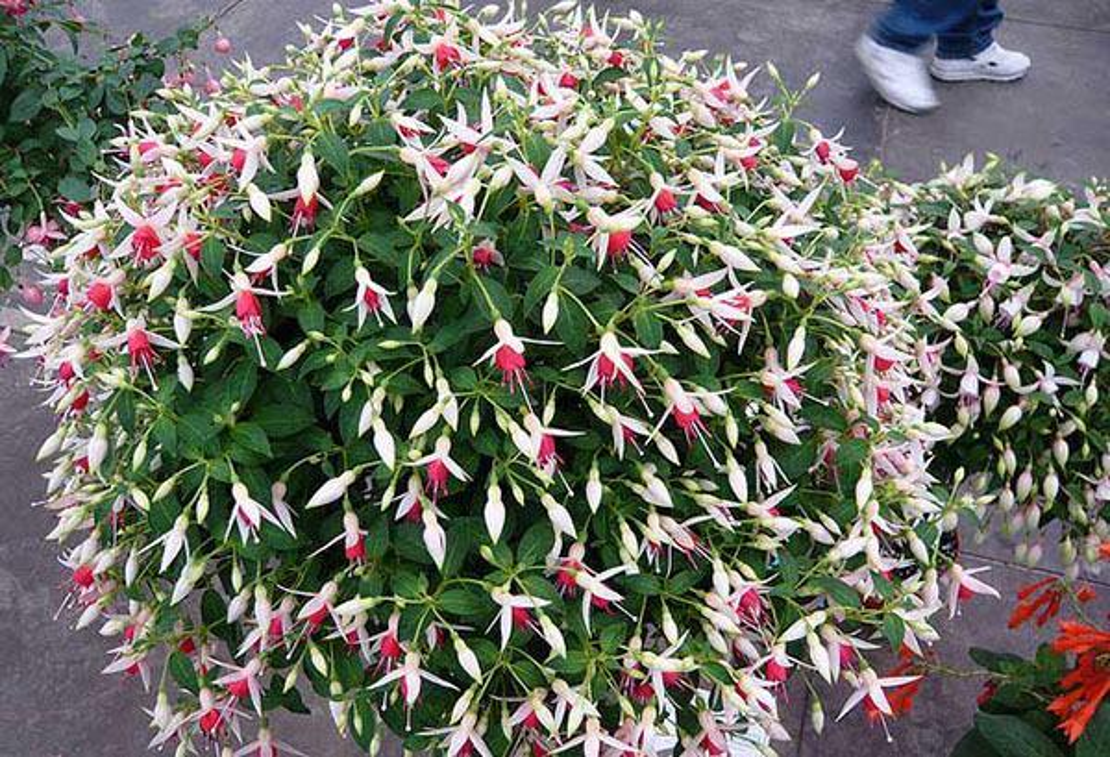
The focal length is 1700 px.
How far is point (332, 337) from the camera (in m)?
1.19
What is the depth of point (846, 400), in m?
1.26
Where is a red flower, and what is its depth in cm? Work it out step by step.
Pixel: (1044, 600)
Endpoints: (1011, 617), (1088, 587)
Size in pixels = sqrt((1088 - 1011)^2 + (617 - 587)^2) = 83 px
True size: about 7.2 cm
Depth = focal length * true size / size in pixels = 1700 * 7.2 / 83 = 147.5 cm
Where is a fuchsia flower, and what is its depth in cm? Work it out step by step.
Pixel: (246, 310)
Endpoints: (232, 276), (265, 363)
Size in pixels = sqrt((265 - 232)^2 + (363 - 276)^2) = 93 px
True size: about 6.4 cm
Depth = focal length * true size / size in pixels = 1700 * 6.4 / 93 = 117.0 cm
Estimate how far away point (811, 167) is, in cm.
135.1
